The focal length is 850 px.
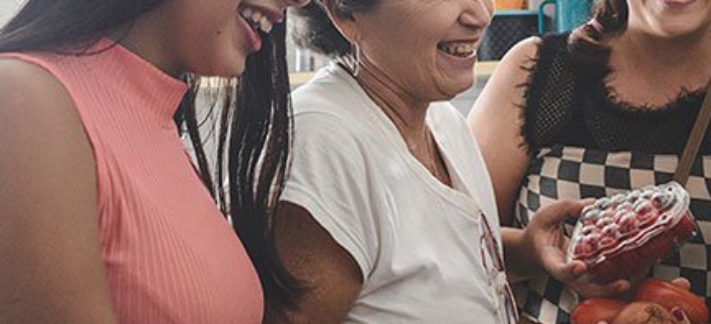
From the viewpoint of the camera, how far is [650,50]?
107 cm

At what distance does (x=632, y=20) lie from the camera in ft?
3.54

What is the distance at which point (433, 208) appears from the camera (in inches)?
32.9

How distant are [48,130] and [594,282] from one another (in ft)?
1.92

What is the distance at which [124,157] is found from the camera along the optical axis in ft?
1.77

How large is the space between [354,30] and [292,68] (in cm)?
113

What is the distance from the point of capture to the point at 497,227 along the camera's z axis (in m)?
0.96

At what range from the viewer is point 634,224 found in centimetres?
84

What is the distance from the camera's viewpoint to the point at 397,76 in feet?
2.91

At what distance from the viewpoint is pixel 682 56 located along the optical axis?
3.47ft

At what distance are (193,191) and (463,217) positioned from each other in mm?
336

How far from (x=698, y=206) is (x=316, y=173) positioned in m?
0.49

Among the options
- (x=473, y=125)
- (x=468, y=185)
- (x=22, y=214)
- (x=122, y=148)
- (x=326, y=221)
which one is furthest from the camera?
(x=473, y=125)

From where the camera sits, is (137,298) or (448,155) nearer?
(137,298)

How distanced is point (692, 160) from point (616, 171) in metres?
0.09

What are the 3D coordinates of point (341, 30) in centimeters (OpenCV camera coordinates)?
(-1, -14, 92)

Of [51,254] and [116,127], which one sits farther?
[116,127]

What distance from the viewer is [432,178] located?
854mm

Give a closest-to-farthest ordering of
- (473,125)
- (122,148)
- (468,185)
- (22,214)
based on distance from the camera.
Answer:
(22,214) < (122,148) < (468,185) < (473,125)

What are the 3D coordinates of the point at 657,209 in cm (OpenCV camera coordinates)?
(30, 5, 84)

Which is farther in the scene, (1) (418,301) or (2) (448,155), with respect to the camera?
(2) (448,155)

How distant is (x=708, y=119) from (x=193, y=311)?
719 mm

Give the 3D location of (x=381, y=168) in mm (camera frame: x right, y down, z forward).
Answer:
(24, 6, 801)
